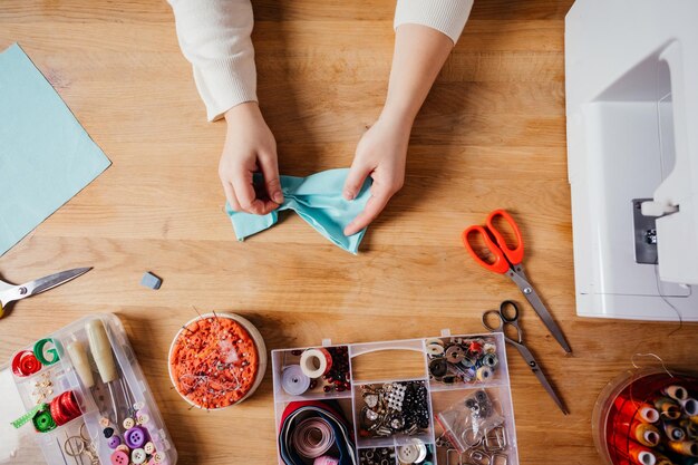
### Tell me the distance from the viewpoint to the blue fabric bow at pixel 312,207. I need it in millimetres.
about 773 mm

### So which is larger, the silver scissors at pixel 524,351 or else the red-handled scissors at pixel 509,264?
the red-handled scissors

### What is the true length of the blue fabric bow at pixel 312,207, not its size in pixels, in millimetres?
about 187 mm

